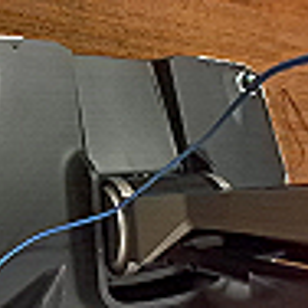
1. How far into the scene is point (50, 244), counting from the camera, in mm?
~373 mm
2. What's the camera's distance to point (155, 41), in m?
~0.871 m
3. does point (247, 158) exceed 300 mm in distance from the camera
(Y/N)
Y
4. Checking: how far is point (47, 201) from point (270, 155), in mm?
~476 mm
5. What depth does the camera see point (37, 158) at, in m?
~0.402 m
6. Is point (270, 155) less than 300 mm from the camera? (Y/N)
N
